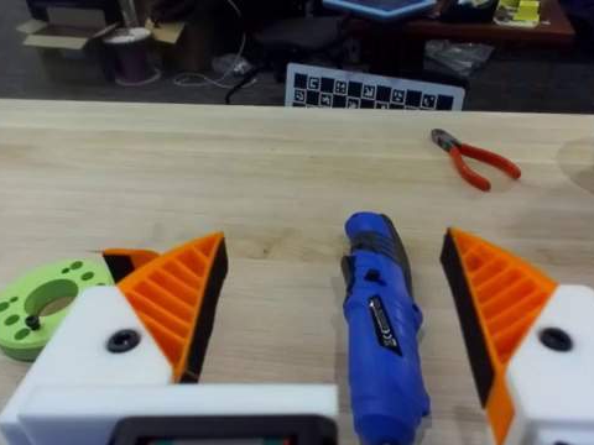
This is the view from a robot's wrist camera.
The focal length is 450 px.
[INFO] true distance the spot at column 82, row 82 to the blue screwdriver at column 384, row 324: 337 centimeters
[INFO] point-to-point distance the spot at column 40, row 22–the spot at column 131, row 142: 328 centimeters
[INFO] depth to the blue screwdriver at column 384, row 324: 29 centimeters
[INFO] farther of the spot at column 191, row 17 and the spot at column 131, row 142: the spot at column 191, row 17
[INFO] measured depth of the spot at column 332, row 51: 245 centimeters
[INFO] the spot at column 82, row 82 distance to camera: 314 centimeters
